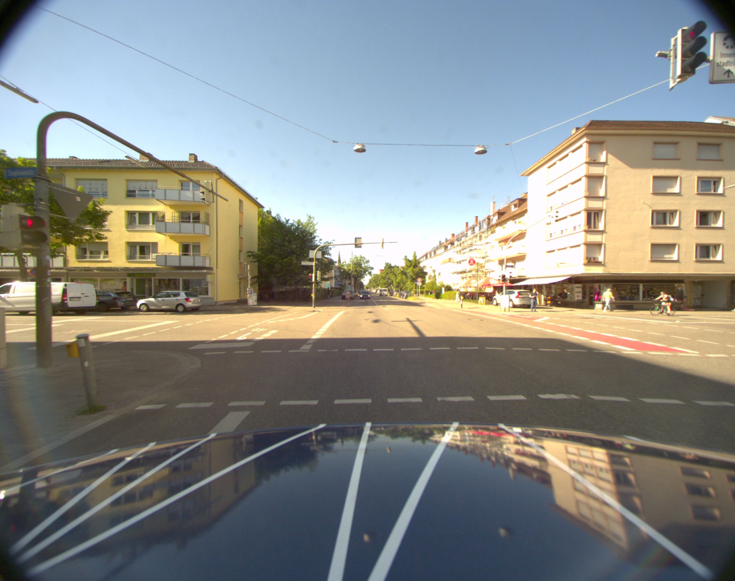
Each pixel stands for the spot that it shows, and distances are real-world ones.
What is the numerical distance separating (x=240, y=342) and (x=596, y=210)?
27.4 metres

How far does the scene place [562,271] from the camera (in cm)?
2354

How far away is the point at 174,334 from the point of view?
9819 mm

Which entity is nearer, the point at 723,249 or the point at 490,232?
the point at 723,249

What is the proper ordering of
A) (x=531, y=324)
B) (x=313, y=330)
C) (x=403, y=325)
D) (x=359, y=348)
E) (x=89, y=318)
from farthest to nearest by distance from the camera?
(x=89, y=318) > (x=531, y=324) > (x=403, y=325) > (x=313, y=330) > (x=359, y=348)

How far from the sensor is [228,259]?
25354mm

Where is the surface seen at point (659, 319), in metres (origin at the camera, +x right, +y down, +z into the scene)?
(18.13, 1.61, 16.12)

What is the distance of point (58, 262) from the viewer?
22714mm

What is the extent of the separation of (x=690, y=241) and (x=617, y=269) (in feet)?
21.3

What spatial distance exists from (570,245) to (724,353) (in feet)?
59.9

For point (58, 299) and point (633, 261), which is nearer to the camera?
point (58, 299)

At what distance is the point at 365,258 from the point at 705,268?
185ft

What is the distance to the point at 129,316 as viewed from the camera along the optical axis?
1586cm

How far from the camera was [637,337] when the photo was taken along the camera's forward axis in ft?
31.7

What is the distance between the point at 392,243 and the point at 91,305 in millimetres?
20090

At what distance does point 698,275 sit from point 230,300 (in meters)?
40.0

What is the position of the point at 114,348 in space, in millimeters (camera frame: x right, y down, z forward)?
(-7624, 1639, 7720)

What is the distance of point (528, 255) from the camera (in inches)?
1220

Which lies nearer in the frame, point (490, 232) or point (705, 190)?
point (705, 190)

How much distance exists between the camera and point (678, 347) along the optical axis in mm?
7997

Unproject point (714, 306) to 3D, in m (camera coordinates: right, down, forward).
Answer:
(29.58, 1.13, 22.12)

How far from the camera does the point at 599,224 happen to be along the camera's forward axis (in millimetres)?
21776

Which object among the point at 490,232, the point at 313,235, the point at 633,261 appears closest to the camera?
the point at 633,261
